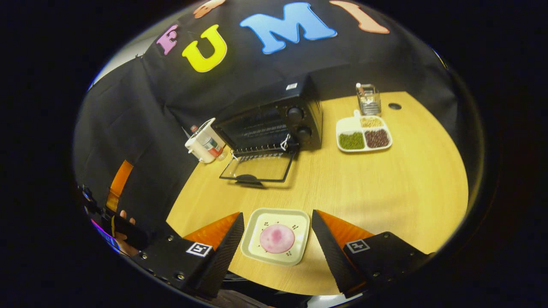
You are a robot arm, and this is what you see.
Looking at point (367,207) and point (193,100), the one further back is point (193,100).
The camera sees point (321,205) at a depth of 27.0cm.
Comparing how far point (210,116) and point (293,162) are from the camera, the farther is point (210,116).
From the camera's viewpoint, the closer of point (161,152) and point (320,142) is point (320,142).
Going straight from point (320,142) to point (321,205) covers 19.2cm.
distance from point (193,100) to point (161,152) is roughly 65.8cm
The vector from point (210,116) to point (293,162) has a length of 68.7cm.
